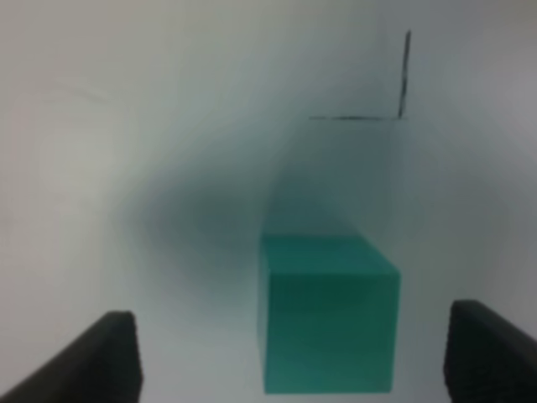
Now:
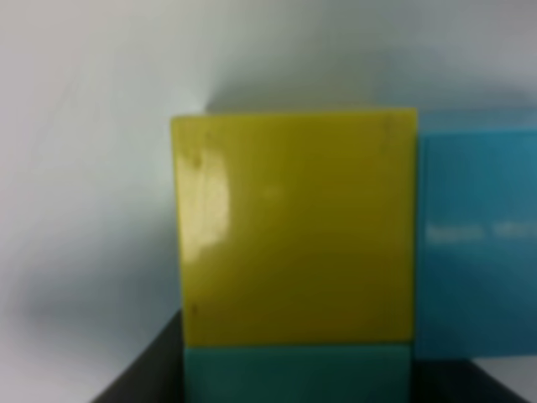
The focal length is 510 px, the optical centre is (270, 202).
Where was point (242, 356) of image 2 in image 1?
out of view
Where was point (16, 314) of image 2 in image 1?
out of view
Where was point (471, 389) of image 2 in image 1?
on the gripper
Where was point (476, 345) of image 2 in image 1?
on the gripper
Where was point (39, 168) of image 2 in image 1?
out of view
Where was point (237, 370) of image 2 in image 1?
out of view
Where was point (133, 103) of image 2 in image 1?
out of view
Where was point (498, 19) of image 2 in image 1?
out of view
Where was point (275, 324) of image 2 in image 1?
out of view
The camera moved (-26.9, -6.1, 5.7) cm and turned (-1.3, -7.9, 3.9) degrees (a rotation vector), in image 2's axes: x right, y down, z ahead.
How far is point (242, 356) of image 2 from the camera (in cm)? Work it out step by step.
Same point in image 1: out of view, so can't triangulate
Depth ≈ 9.4 cm
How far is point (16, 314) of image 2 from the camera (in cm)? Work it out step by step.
Same point in image 1: out of view, so can't triangulate
Depth ≈ 12.9 cm
